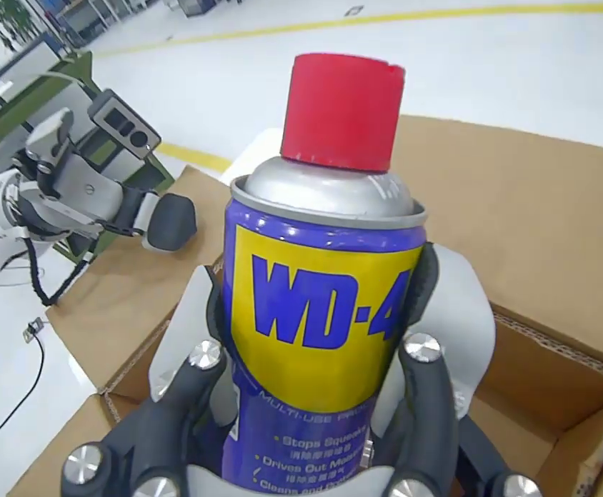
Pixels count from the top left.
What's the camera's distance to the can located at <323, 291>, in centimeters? Maybe 9.0 centimeters.
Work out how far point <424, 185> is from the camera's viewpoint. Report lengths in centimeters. It's about 25.7 centimeters away.
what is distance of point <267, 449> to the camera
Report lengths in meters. Roughly 0.107 meters.
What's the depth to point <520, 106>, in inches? Looks like 55.0 inches.
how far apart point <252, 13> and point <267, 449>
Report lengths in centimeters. That's roughly 408.0 centimeters.
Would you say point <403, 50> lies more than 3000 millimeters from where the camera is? nope
